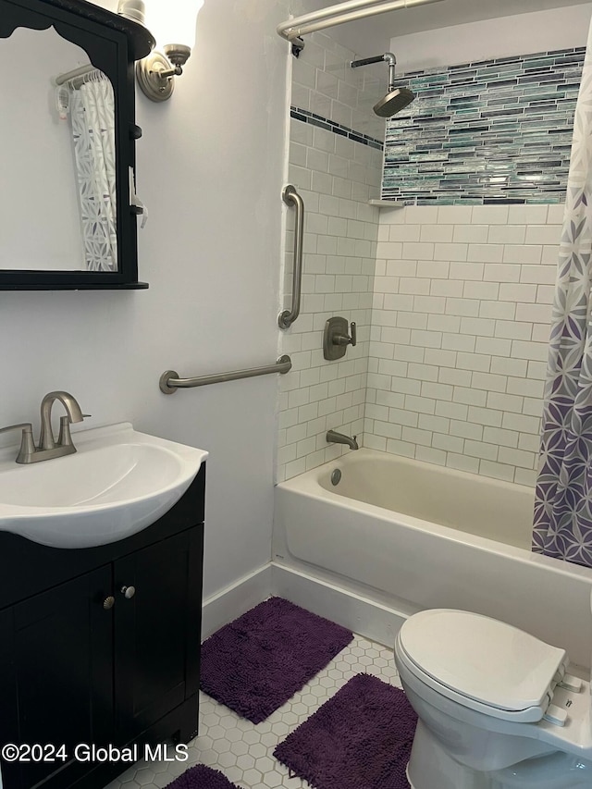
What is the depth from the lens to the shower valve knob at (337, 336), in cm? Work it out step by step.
Edge pixels: (335, 316), (335, 361)
Real size across the view ≈ 20.1 cm
Size in the image = 361 - 316 = 45 px
Focal length ≈ 600 px
Distance from the camera = focal length · real size / size in the image = 600 · 20.1 / 45 = 268.0 cm
